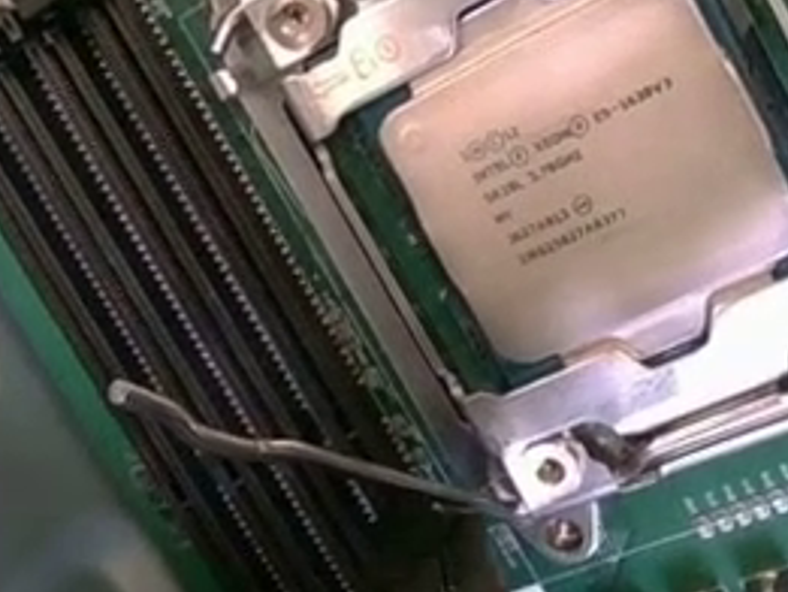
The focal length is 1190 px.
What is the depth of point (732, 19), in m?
0.142
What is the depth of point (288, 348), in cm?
17.6
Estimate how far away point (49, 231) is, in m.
0.179
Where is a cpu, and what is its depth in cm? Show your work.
Pixel: (590, 164)
Opposite edges: (441, 263), (741, 89)
Apparent span = sqrt((741 - 441)**2 + (263 - 89)**2) = 347 px
Physical span ~ 4.3 cm
Distance = focal length * physical span / apparent span = 1190 * 4.3 / 347 = 14.7 cm
